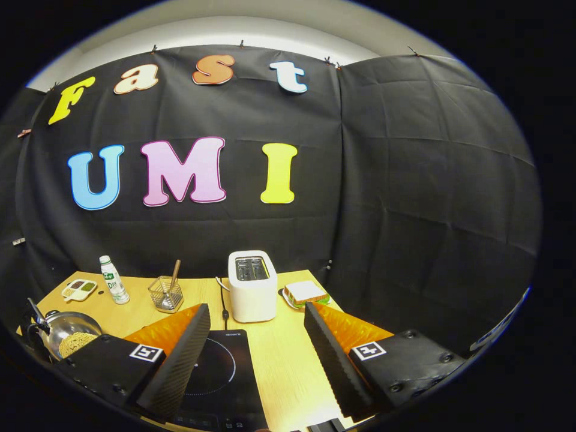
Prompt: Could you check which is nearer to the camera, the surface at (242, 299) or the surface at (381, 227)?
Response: The surface at (242, 299).

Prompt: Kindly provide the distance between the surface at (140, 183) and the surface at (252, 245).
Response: 0.642 m.

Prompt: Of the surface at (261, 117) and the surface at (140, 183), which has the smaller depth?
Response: The surface at (140, 183).

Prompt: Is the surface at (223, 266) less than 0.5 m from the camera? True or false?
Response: False.

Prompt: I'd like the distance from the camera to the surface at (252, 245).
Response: 0.932 m.

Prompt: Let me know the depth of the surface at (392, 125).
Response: 0.798 m.

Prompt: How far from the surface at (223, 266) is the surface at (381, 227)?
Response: 0.816 m.

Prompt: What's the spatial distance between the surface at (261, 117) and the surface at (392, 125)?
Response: 0.684 m.

